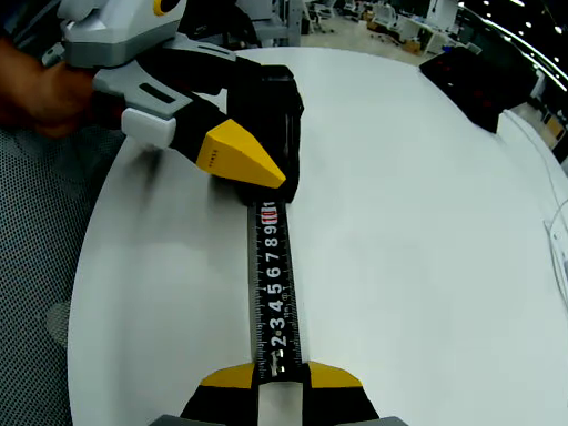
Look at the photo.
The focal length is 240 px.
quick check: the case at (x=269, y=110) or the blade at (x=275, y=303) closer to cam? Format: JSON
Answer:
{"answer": "blade"}
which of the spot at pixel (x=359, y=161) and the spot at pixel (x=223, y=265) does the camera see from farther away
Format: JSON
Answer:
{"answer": "spot at pixel (x=359, y=161)"}
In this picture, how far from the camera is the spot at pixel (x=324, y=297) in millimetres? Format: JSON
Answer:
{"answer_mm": 135}
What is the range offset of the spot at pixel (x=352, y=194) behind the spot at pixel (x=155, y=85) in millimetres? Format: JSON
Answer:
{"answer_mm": 67}
